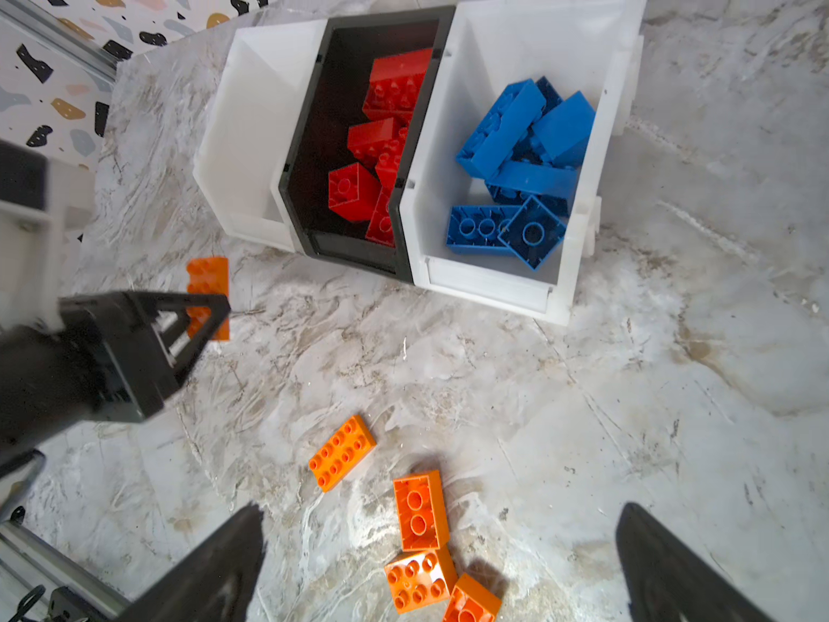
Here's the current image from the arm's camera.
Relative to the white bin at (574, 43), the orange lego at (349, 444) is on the left in the image.
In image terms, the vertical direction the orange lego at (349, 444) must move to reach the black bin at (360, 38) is up.
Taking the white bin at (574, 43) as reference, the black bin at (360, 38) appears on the left side in the photo.
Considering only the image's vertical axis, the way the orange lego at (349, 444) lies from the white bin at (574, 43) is down.
